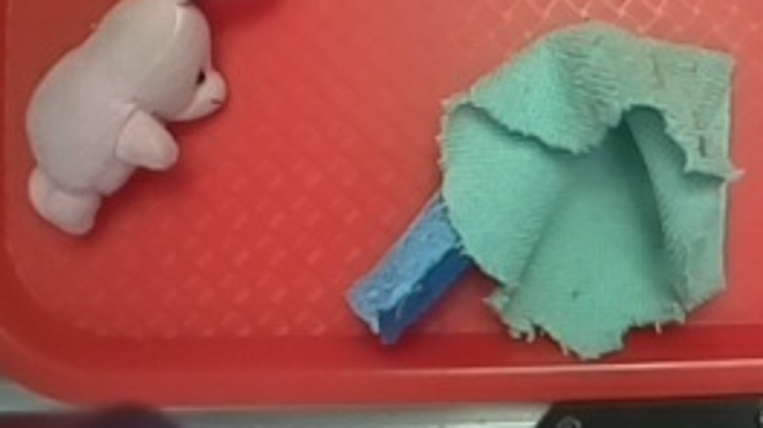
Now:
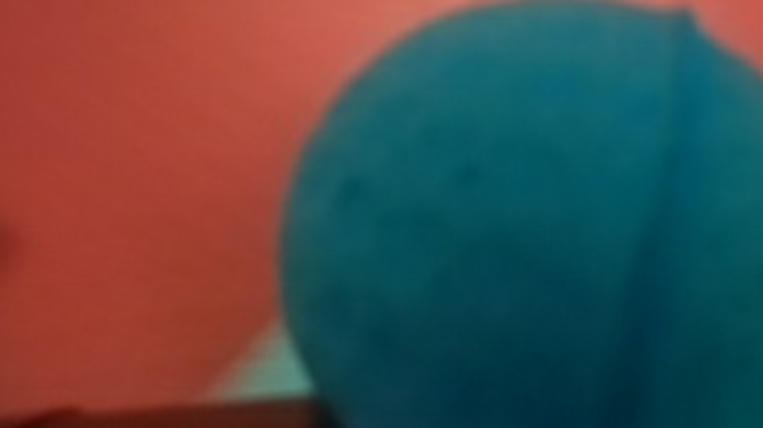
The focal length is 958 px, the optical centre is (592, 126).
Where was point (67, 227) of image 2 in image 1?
out of view
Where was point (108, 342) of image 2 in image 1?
[365, 83]
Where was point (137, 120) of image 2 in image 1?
out of view
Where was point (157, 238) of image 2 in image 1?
[415, 9]
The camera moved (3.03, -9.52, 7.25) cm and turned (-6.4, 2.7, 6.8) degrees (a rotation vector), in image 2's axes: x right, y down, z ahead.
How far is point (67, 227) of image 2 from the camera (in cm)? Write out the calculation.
In image 1: out of view, so can't triangulate
Depth by eye ≈ 24.0 cm
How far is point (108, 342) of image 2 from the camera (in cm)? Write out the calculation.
In image 1: (365, 83)
Lens distortion: too large to triangulate
Depth by eye ≈ 24.1 cm
